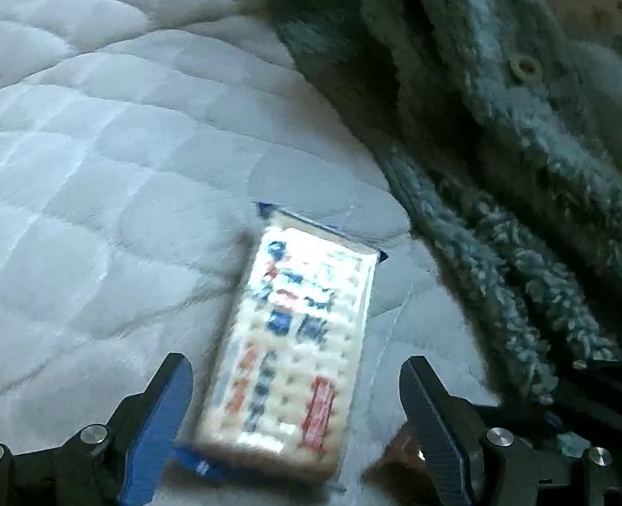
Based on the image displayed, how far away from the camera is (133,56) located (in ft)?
0.812

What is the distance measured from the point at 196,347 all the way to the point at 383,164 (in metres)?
0.168

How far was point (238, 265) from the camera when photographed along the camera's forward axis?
0.591 feet

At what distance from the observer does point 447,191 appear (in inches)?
9.15

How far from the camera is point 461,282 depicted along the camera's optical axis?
21.3 cm

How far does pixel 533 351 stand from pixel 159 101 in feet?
0.938

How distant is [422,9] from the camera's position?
21.5cm

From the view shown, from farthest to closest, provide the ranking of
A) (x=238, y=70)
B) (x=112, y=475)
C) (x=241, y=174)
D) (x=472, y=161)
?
(x=238, y=70), (x=472, y=161), (x=241, y=174), (x=112, y=475)

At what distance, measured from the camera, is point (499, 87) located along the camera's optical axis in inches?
8.37

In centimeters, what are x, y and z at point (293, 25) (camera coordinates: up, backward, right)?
(20.6, -29.4, -1.3)

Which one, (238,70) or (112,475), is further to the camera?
(238,70)

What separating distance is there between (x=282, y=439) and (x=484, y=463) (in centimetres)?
7.7

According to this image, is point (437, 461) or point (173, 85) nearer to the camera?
point (437, 461)

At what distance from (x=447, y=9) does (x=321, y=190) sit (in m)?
0.153

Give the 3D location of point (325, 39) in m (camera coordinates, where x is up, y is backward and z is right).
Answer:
(0.190, -0.296, 0.015)

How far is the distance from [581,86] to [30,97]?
1.338ft

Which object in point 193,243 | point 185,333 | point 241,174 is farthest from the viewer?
point 241,174

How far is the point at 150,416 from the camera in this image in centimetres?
8.0

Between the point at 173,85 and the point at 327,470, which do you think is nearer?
the point at 327,470

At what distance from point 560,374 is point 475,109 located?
174 mm

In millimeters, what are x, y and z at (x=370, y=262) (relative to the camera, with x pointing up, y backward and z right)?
(-4, -175, 28)

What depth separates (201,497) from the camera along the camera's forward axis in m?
0.126

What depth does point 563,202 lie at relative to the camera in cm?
19.0
